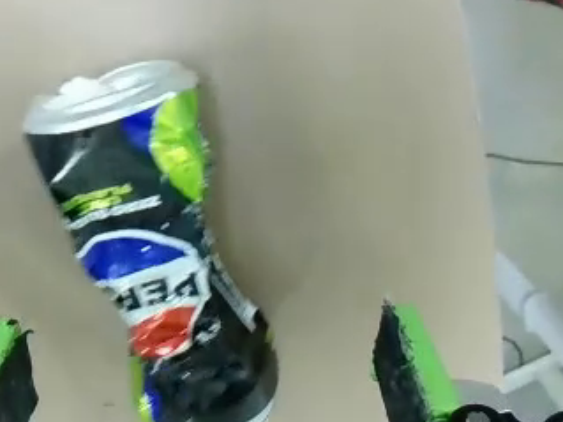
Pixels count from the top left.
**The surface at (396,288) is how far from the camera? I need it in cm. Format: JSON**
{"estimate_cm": 26.7}

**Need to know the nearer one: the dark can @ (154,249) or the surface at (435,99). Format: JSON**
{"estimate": "dark can @ (154,249)"}

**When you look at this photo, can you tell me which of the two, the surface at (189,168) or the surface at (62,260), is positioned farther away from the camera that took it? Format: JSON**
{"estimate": "surface at (62,260)"}

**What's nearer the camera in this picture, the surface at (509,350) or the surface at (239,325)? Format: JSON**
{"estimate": "surface at (239,325)"}

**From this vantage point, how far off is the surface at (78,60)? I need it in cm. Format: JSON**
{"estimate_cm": 20.7}

